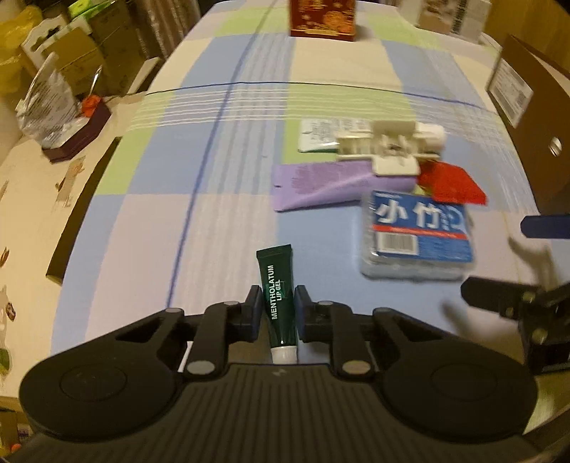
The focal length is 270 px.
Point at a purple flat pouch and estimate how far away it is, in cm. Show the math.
Position in the image: (320, 185)
Opposite edges: (340, 161), (345, 202)
Size in pixels = sqrt((345 - 340)**2 + (202 - 161)**2) = 41 px
Actual size ~ 3.3 cm
Depth = focal length * actual size / size in pixels = 270 * 3.3 / 41 = 21.7 cm
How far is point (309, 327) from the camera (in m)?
0.096
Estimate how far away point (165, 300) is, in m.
0.180
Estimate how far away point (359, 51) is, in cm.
33.6
